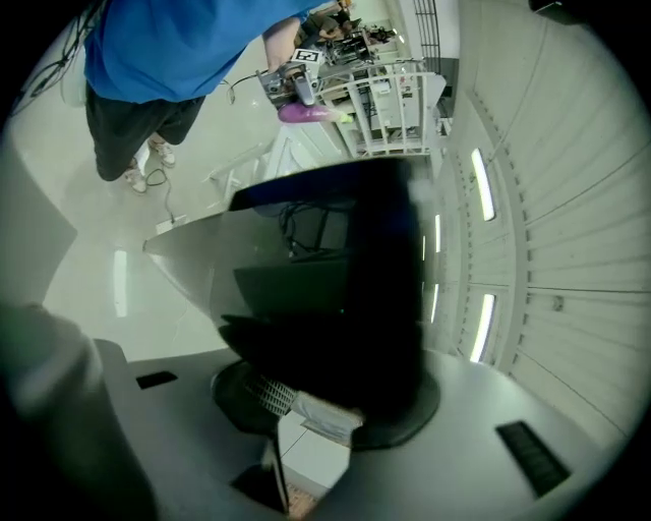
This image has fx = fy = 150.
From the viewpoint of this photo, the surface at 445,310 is 382 centimetres away.
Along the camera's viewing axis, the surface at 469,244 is 278 centimetres out.
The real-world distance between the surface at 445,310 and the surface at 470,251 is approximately 204 centimetres.
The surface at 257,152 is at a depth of 71 centimetres.
